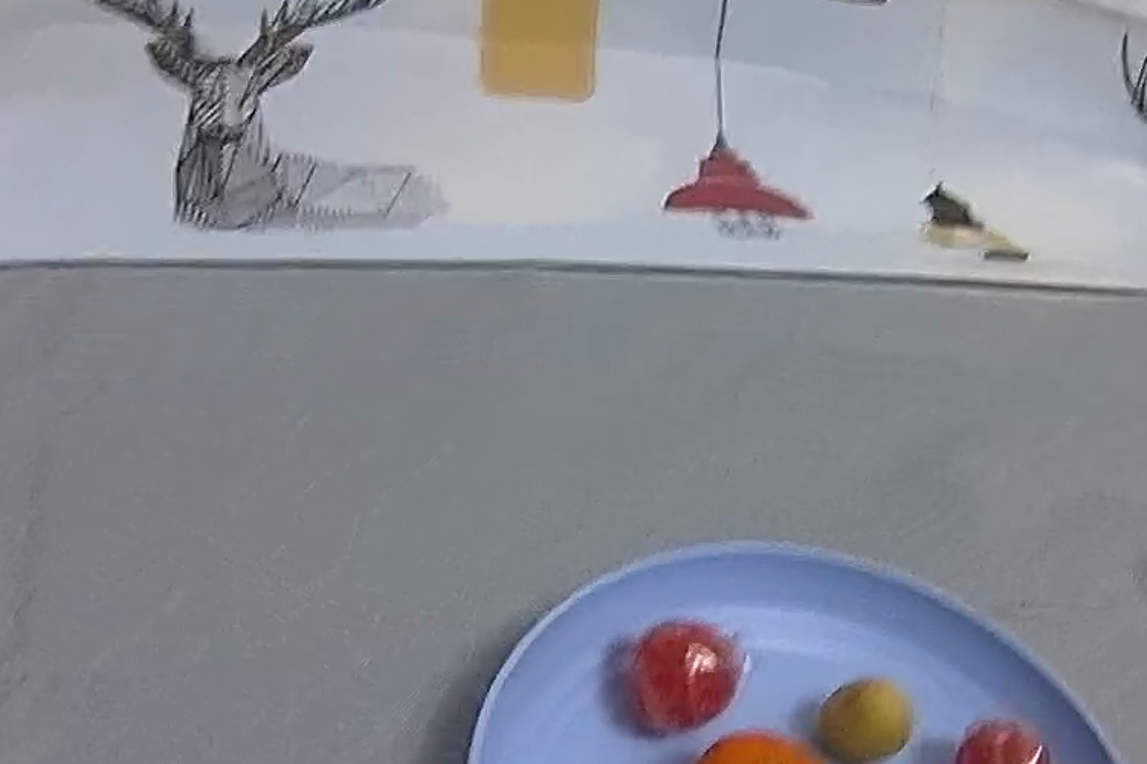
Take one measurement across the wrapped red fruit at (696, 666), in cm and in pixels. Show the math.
Physical size ≈ 3.7 cm
Edges: (624, 703), (738, 646)
Size in pixels = √((738 - 624)² + (703 - 646)²) = 127 px
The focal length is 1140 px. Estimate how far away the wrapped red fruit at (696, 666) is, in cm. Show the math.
Distance from the camera = focal length × physical size / size in pixels = 1140 × 3.7 / 127 = 33.2 cm
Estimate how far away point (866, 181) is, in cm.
60.1
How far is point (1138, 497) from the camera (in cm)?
45.7
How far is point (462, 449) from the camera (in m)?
0.397
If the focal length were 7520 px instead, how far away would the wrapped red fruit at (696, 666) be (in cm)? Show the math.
Distance from the camera = focal length × physical size / size in pixels = 7520 × 3.7 / 127 = 219.1 cm
